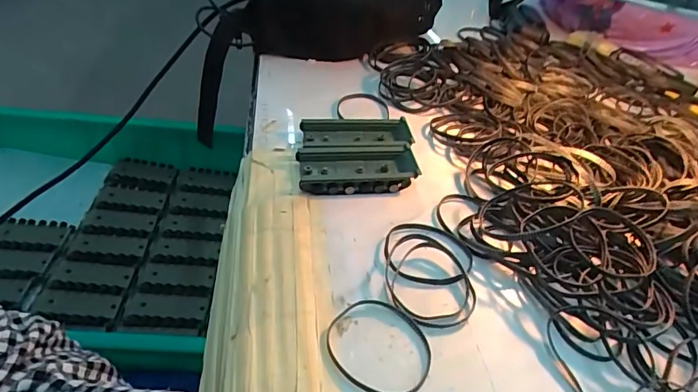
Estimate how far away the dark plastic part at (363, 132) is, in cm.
43.3
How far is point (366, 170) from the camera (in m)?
0.39
